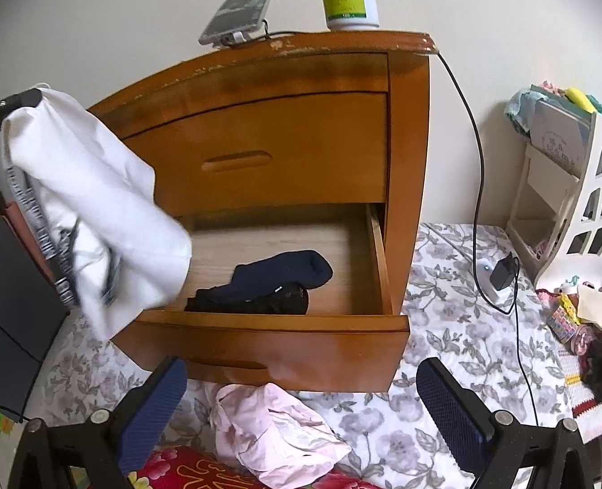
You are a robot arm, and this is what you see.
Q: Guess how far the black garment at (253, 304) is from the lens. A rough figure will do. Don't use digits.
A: Thirty-five centimetres
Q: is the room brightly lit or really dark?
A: fairly brightly lit
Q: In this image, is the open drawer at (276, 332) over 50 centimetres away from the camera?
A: No
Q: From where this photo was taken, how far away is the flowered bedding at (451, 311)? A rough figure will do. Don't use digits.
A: Fifty-one centimetres
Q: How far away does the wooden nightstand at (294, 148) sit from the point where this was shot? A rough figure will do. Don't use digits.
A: Thirty-three centimetres
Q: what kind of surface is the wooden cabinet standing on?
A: it's on a white and grey surface with a floral pattern.
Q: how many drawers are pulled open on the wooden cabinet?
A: just one
